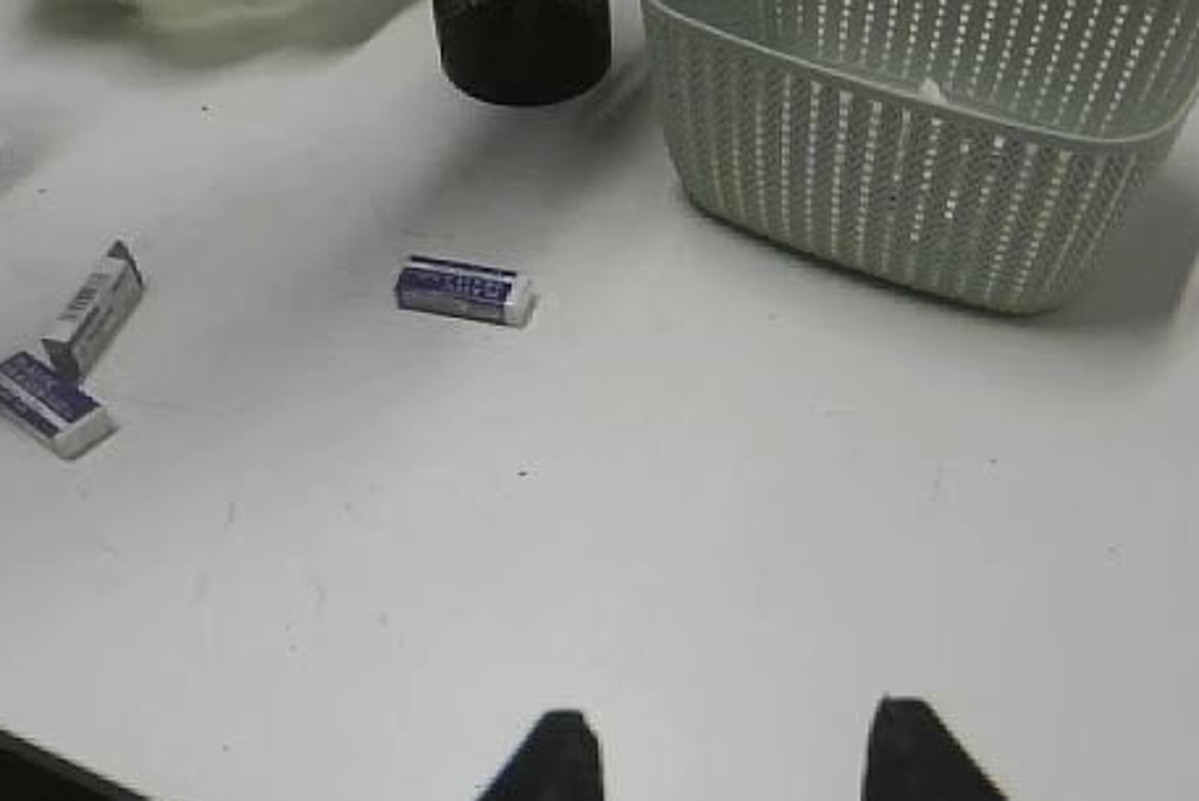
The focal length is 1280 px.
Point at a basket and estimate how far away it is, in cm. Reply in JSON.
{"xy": [943, 124], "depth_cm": 43.2}
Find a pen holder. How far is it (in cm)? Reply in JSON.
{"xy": [523, 19], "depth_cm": 54.7}
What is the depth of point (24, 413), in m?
0.433
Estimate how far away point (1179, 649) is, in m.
0.406
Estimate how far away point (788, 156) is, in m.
0.472
